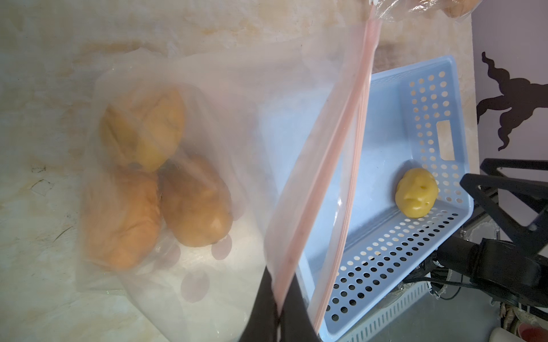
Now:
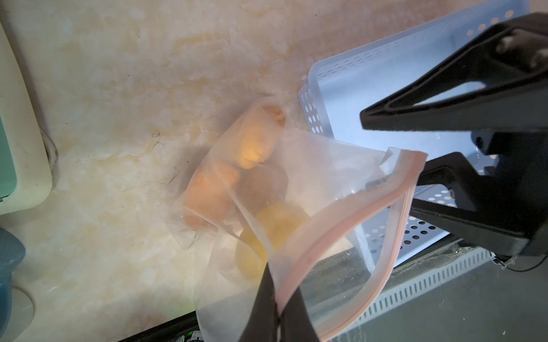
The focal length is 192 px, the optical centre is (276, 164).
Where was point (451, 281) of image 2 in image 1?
[397, 318]
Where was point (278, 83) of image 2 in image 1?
[227, 113]
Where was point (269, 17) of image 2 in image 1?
[219, 37]
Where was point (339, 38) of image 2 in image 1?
[297, 71]
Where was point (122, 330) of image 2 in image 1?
out of view
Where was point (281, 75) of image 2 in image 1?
[231, 104]
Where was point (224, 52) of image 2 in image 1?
[158, 69]
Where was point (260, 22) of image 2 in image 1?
[208, 41]
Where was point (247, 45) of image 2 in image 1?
[190, 64]
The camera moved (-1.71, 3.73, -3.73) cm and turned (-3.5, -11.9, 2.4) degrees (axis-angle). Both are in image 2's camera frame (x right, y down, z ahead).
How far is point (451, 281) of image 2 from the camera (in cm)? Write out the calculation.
In image 1: (397, 318)
Lens distortion: small, but non-square pixels can throw off triangulation
Depth ≈ 37.3 cm
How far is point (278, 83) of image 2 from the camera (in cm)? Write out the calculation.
In image 1: (227, 113)
Lens distortion: small, but non-square pixels can throw off triangulation
Depth ≈ 28.1 cm
